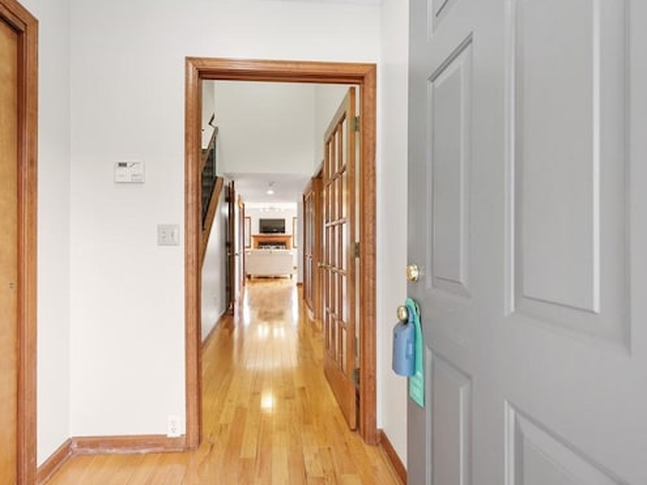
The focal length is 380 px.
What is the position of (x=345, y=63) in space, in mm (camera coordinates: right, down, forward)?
(109, -926, 1976)

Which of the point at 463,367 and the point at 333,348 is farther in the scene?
the point at 333,348

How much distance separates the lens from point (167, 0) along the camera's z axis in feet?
6.06

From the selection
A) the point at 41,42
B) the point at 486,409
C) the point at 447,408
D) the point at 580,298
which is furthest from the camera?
the point at 41,42

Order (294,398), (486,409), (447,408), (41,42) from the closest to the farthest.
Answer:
(486,409)
(447,408)
(41,42)
(294,398)

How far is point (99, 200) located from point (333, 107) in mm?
2028

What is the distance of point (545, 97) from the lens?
0.60 meters

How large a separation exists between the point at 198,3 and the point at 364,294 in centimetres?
172

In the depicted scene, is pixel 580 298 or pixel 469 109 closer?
pixel 580 298

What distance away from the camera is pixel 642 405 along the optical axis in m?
0.46

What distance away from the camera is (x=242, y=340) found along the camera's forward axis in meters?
3.95

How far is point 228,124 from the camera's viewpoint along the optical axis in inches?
195

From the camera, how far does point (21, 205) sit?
1462 mm

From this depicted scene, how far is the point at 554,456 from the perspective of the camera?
589 mm

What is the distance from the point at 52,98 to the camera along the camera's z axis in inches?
64.6

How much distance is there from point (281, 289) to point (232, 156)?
4251 mm

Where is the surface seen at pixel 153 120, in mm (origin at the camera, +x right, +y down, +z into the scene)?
(-856, -610, 1836)

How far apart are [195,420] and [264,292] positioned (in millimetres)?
6222

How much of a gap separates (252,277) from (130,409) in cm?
928

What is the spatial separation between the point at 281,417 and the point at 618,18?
7.45 ft

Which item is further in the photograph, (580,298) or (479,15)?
(479,15)

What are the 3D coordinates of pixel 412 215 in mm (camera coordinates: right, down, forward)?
(241, -76, 1070)

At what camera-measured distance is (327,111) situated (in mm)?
3512
